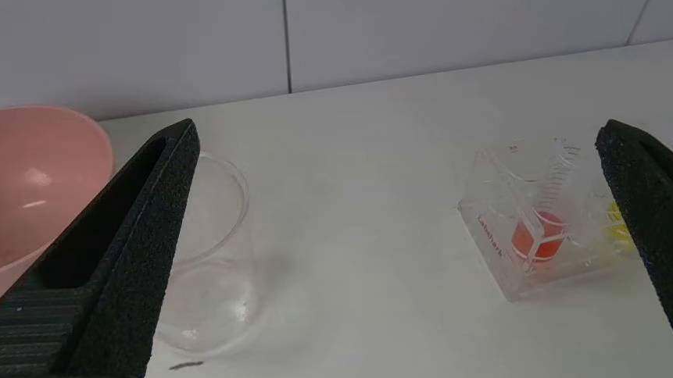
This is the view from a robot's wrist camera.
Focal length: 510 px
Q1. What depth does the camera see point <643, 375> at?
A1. 0.320m.

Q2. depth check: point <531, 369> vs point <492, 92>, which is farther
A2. Point <492, 92>.

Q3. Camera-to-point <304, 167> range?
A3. 0.433m.

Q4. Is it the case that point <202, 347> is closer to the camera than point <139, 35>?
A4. Yes.

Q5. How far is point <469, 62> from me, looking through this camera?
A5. 0.528m.

